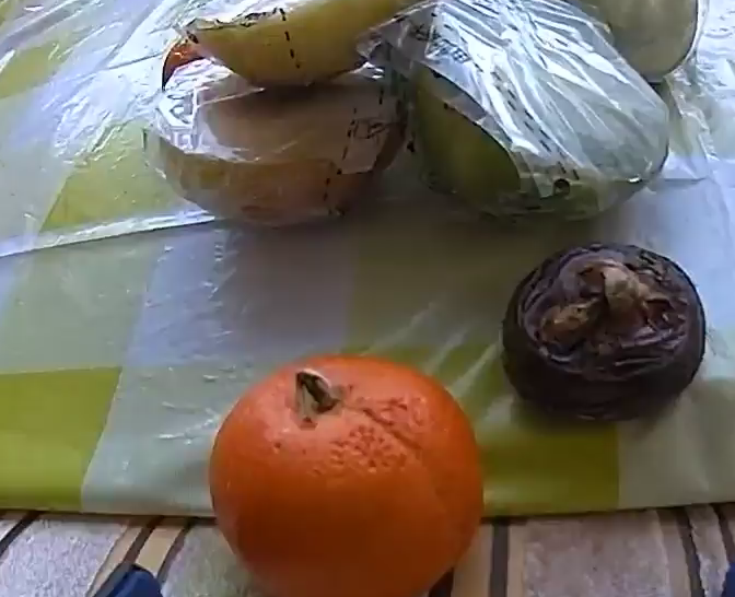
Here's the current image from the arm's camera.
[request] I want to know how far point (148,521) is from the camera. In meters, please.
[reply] 0.132 meters
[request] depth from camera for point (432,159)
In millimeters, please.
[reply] 147 millimeters
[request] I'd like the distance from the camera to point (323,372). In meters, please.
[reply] 0.106 meters
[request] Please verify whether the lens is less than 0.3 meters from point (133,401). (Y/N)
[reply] Y
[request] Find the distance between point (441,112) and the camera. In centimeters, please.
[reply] 13.3 centimeters
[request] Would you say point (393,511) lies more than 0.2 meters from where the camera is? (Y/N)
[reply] N
